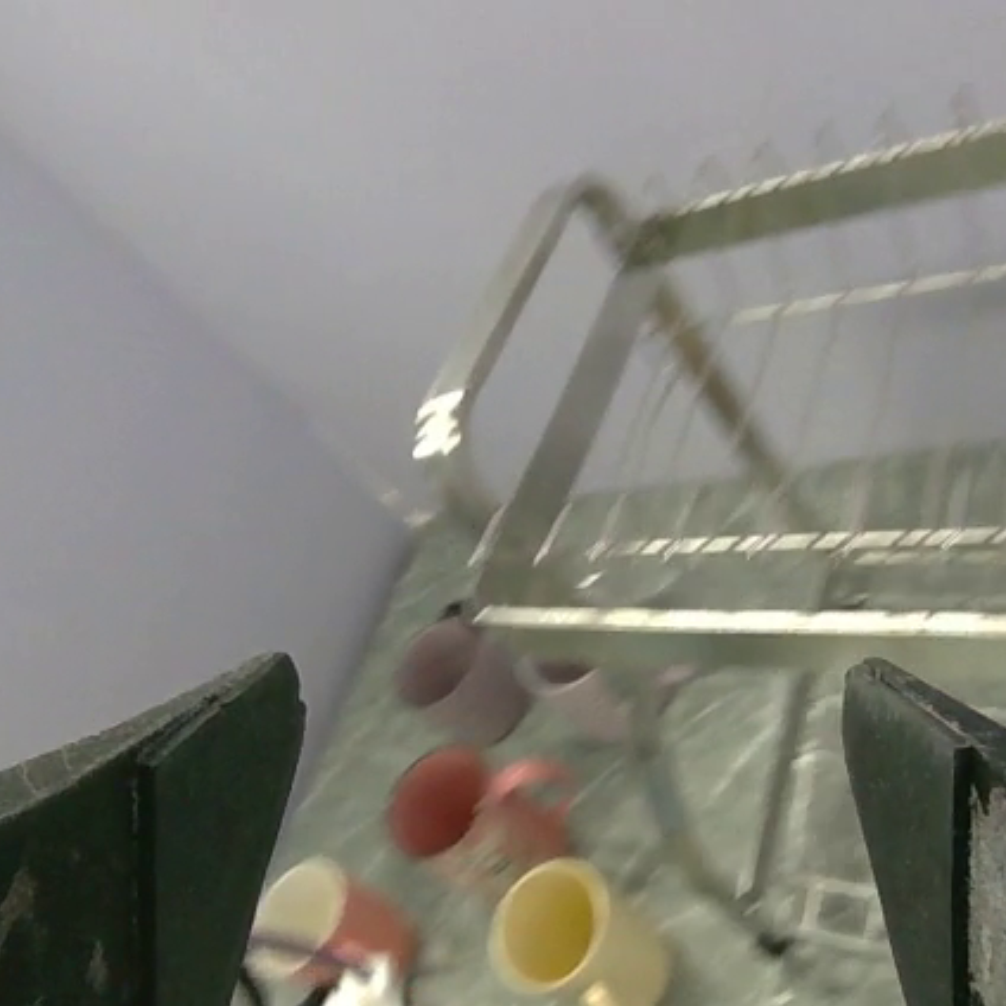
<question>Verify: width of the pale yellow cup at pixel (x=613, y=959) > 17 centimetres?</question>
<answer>no</answer>
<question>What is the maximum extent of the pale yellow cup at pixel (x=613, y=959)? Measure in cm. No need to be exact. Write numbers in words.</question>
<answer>twelve centimetres</answer>
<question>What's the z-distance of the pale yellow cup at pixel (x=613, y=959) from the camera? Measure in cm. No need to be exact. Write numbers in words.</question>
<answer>fifty-seven centimetres</answer>
